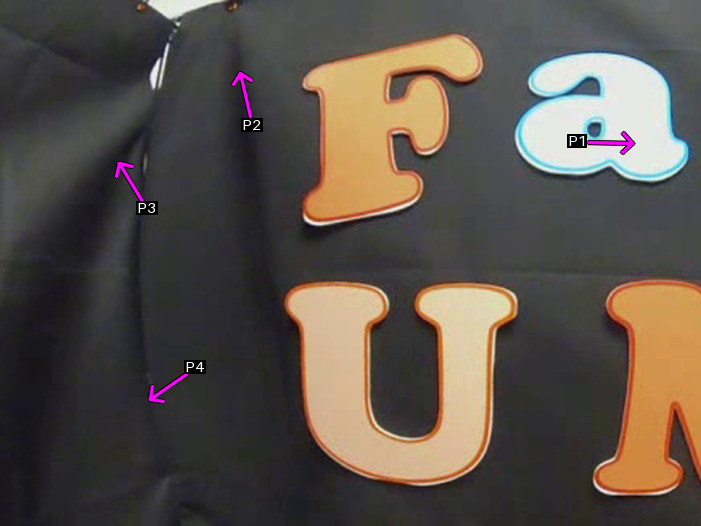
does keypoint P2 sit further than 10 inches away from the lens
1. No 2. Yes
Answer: 2
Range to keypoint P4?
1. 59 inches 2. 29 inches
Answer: 2
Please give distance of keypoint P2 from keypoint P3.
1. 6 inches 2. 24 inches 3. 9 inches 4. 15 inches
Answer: 3
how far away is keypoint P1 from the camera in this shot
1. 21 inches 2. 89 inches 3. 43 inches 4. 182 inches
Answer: 1
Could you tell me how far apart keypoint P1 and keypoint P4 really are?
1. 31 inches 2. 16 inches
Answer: 1
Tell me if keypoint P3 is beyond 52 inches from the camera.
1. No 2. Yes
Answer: 1
